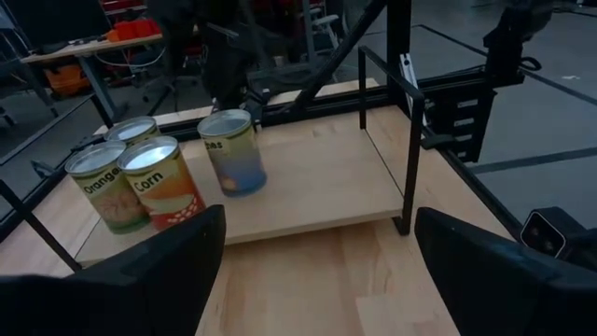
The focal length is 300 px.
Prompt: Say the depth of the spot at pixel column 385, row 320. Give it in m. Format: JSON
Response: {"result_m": 0.291}

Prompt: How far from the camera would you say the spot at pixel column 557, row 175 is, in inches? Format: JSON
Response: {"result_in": 63.4}

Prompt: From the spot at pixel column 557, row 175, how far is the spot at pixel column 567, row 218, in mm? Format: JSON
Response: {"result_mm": 1739}

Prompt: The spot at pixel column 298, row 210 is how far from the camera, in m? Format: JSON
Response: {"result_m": 0.370}

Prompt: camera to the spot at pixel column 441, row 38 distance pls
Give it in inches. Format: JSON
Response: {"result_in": 141.4}

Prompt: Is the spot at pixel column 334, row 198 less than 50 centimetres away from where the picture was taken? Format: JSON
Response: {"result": true}

